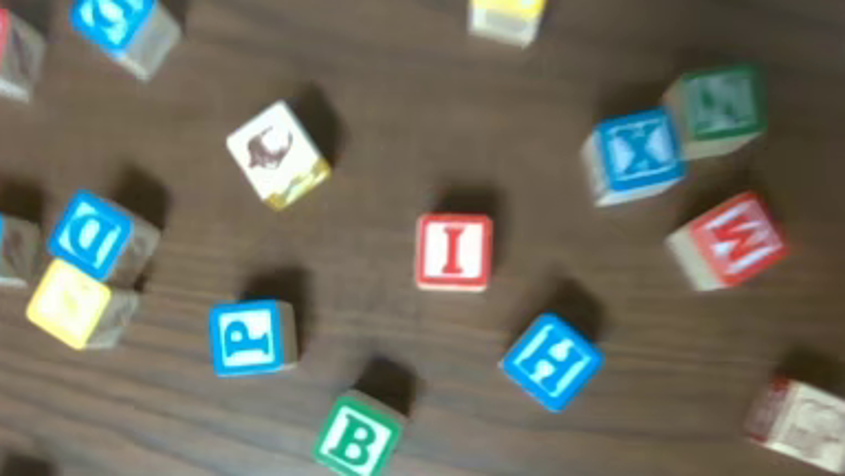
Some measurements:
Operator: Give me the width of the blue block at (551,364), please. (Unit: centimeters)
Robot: I'd say 3.1 centimetres.
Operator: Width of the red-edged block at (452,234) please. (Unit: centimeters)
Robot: 3.1 centimetres
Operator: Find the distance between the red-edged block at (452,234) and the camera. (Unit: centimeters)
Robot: The red-edged block at (452,234) sits about 29.6 centimetres away.
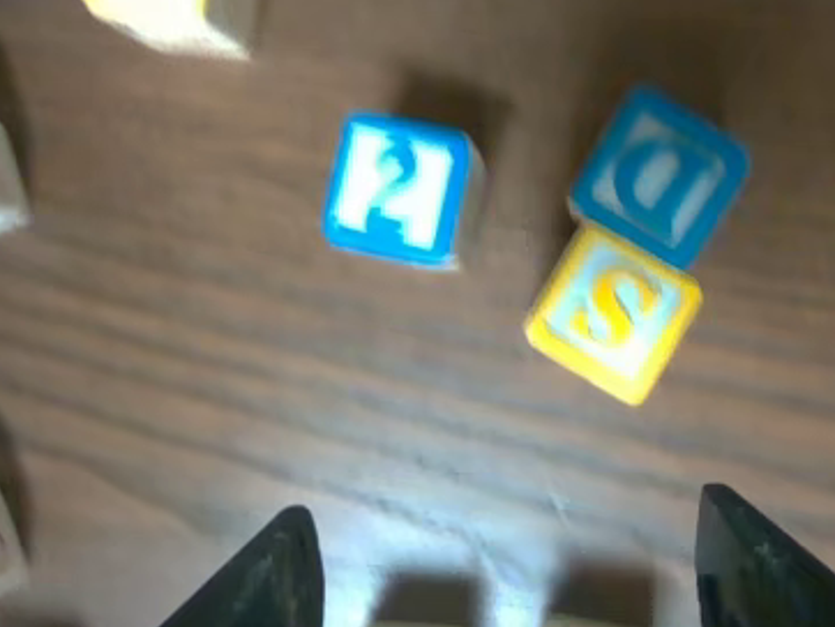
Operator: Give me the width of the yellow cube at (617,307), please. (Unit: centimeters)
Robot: I'd say 3.1 centimetres.
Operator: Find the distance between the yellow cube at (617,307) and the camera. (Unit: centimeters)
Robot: The yellow cube at (617,307) sits about 16.5 centimetres away.
